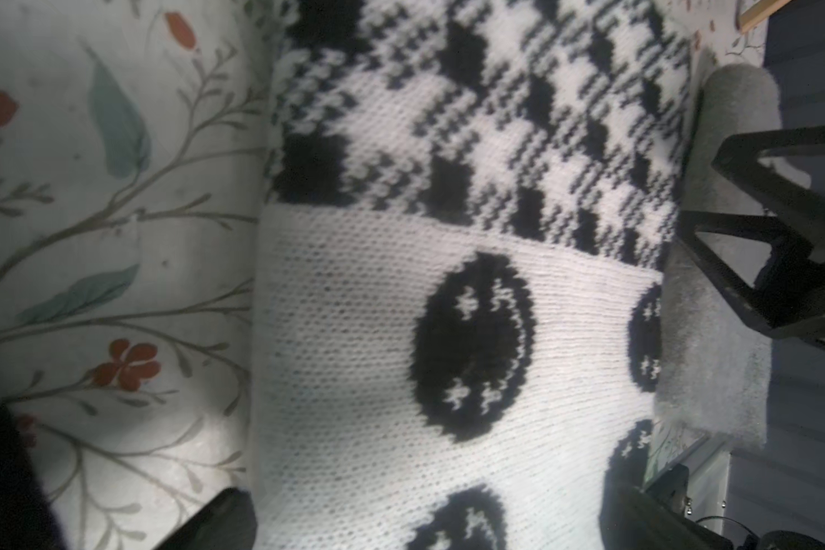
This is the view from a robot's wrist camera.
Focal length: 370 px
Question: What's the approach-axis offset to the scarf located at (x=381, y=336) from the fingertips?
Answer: 2.8 cm.

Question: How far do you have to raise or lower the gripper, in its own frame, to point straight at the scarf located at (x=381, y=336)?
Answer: Up by 2.9 cm.

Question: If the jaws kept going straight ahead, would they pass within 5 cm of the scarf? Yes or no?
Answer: Yes.

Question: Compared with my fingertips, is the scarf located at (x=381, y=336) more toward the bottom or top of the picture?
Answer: Top.

